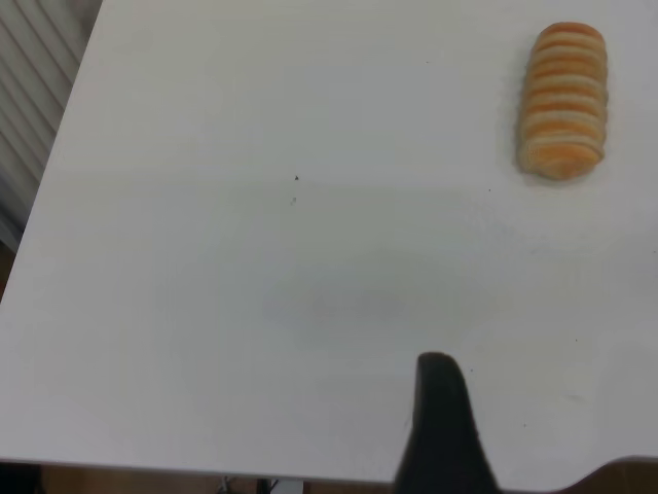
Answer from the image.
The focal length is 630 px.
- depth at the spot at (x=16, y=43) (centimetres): 67.6
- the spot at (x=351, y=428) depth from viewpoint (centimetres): 41.8
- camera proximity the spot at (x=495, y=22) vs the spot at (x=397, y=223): spot at (x=397, y=223)
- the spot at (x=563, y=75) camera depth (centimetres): 49.3
